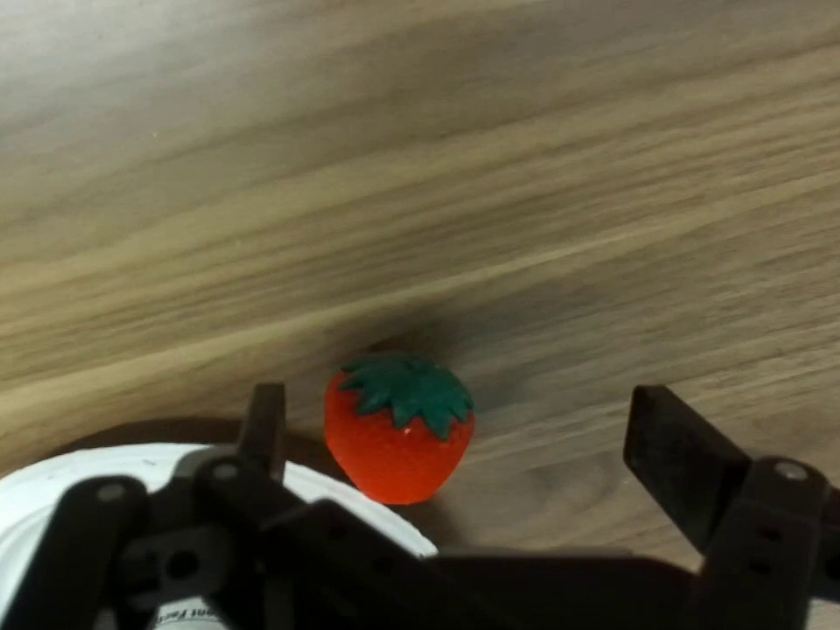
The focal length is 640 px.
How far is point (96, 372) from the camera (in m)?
0.22
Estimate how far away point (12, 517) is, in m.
0.22
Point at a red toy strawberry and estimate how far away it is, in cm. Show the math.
Pixel: (399, 418)
Edges: (342, 367), (449, 474)
Size in pixels = √((449 - 342)² + (474 - 367)²) = 151 px
Actual size ≈ 4.4 cm
Depth = focal length · actual size / size in pixels = 640 · 4.4 / 151 = 18.6 cm
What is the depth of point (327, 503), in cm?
9.9
